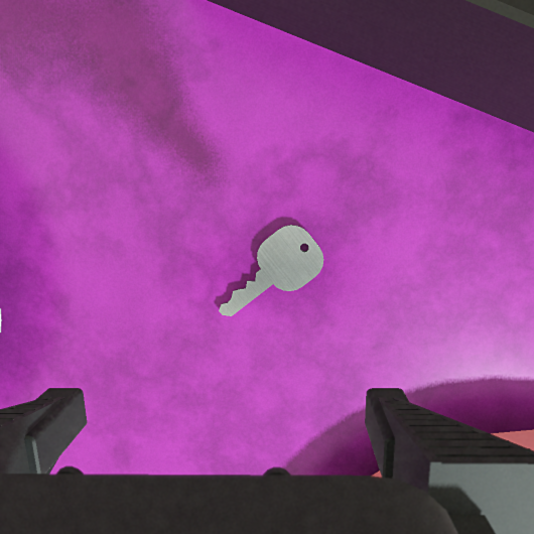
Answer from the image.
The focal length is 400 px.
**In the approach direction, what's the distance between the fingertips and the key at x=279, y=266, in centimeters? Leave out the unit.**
7

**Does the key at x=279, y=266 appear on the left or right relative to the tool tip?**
right

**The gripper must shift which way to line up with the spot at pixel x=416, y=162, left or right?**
right

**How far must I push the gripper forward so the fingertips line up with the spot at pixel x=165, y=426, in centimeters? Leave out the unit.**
7

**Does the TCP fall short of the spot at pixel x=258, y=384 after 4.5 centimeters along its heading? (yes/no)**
Yes

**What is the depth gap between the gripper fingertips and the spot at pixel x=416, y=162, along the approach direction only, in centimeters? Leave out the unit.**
7

